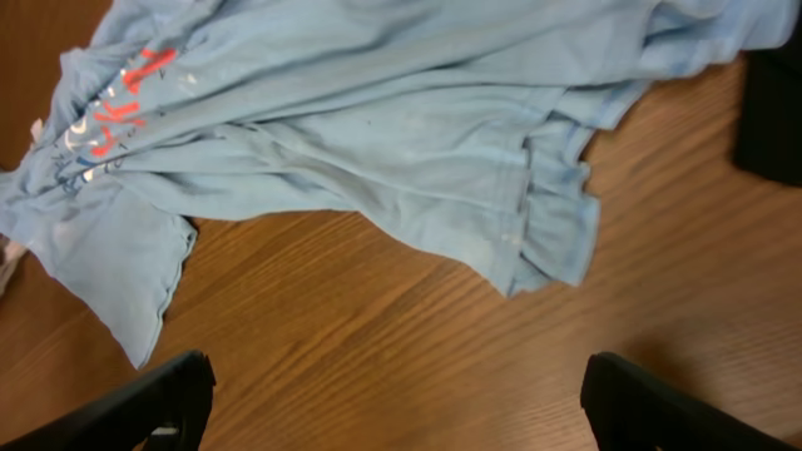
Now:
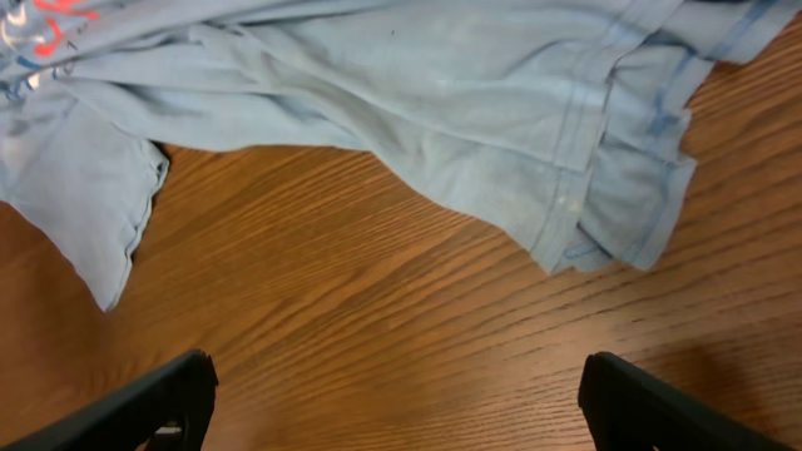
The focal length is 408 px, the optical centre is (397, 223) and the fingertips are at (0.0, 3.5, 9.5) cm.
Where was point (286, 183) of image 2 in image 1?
[293, 242]
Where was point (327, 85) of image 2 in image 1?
[323, 163]
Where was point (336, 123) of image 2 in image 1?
[331, 191]
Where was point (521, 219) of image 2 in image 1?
[478, 254]
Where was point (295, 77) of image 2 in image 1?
[298, 158]
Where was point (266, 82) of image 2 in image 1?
[275, 163]
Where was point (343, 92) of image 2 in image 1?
[335, 167]
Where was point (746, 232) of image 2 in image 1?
[647, 250]
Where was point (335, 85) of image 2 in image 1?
[328, 163]
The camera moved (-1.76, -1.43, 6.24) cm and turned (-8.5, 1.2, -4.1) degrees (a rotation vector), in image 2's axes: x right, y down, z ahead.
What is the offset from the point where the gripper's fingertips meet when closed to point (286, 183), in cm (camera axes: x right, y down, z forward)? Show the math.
In image 1: (293, 242)
Lens distortion: small, but there's too little parallax to triangulate reliably
Depth ≈ 29.7 cm
Right of the camera = (x - centre x) * depth / focal length = (286 - 397) * 29.7 / 408 = -8.1 cm
Down from the camera = (y - centre y) * depth / focal length = (183 - 223) * 29.7 / 408 = -2.9 cm
From the fingertips = (right, down, depth) - fingertips = (-8.1, -2.9, 29.7) - (0.0, 3.5, 9.5) = (-8.1, -6.4, 20.2) cm
Would the fingertips close on that exact spot? no
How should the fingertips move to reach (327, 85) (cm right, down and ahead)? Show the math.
In image 1: (323, 163)
Lens distortion: small
Without the rotation = (323, 163) rotated by (8.5, -1.2, 4.1) degrees = (318, 93)
Shift in x = 318 - 327 = -9 px, too small to triangulate
Depth ≈ 25.1 cm
Right of the camera = (x - centre x) * depth / focal length = (327 - 397) * 25.1 / 408 = -4.3 cm
Down from the camera = (y - centre y) * depth / focal length = (85 - 223) * 25.1 / 408 = -8.5 cm
From the fingertips = (right, down, depth) - fingertips = (-4.3, -8.5, 25.1) - (0.0, 3.5, 9.5) = (-4.3, -12.0, 15.6) cm
Would the fingertips close on that exact spot? no
